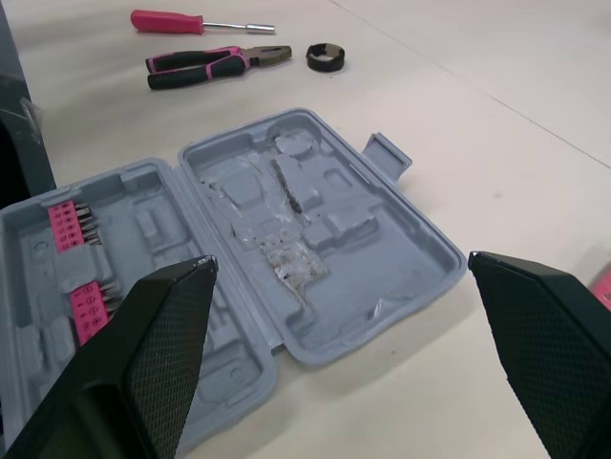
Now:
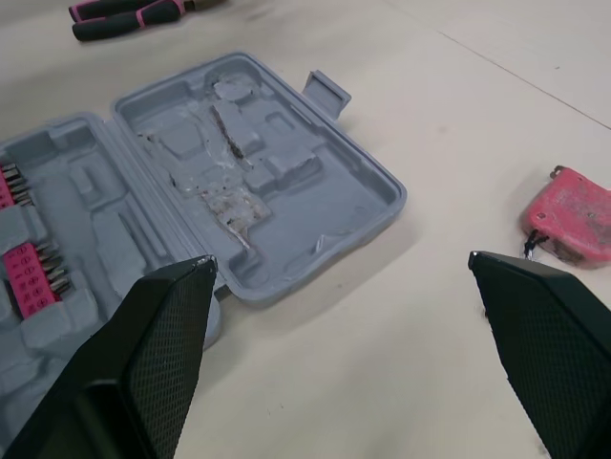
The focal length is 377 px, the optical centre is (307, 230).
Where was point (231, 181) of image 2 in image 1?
[288, 234]
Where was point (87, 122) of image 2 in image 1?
[156, 168]
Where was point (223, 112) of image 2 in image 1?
[284, 166]
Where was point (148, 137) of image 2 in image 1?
[210, 184]
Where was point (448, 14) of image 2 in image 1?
[501, 81]
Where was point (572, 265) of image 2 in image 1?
out of view
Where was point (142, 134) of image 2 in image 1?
[205, 181]
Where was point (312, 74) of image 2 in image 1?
[374, 136]
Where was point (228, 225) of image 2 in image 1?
[285, 280]
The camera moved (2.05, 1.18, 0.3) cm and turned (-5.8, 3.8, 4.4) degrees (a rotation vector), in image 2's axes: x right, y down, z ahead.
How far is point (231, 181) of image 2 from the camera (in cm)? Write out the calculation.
In image 1: (288, 234)
Lens distortion: small
With the camera's turn undone = (288, 234) rotated by (5.8, -3.8, -4.4) degrees = (262, 198)
Shift in x = 262 - 231 = 31 px
Pixels from centre = 262 - 307 = -45 px
Depth = (focal length * move right - pixels from centre * move ahead) / shift = (377 * 2.05 - (-45) * 0.3) / 31 = (772.85 - (-13.5)) / 31 = 786.35 / 31 = 25.4 cm
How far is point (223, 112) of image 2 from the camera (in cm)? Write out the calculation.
In image 1: (284, 166)
Lens distortion: small
With the camera's turn undone = (284, 166) rotated by (5.8, -3.8, -4.4) degrees = (251, 128)
Shift in x = 251 - 223 = 28 px
Pixels from centre = 251 - 307 = -56 px
Depth = (focal length * move right - pixels from centre * move ahead) / shift = (377 * 2.05 - (-56) * 0.3) / 28 = (772.85 - (-16.8)) / 28 = 789.65 / 28 = 28.2 cm
